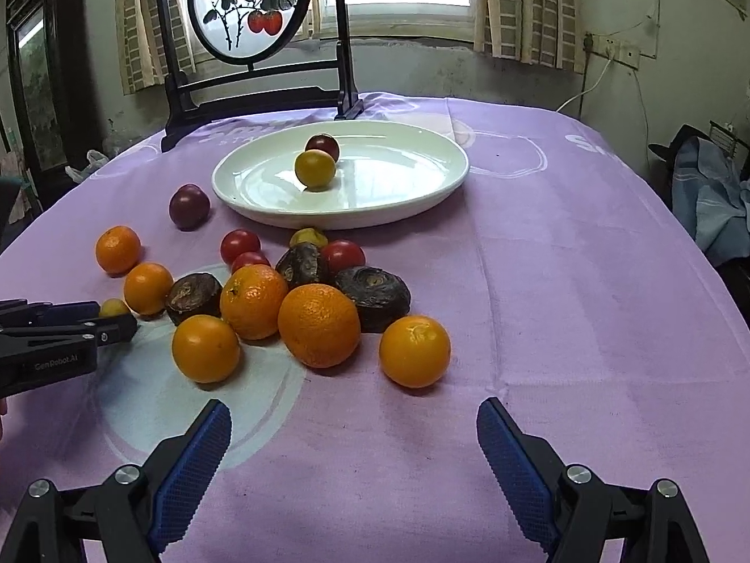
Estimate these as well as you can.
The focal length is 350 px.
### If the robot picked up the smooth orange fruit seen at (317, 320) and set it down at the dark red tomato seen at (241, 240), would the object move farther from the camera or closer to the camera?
farther

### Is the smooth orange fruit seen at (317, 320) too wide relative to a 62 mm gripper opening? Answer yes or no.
No

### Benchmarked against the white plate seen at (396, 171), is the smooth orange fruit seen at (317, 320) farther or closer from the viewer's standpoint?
closer

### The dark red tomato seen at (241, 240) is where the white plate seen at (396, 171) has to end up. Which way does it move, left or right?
left

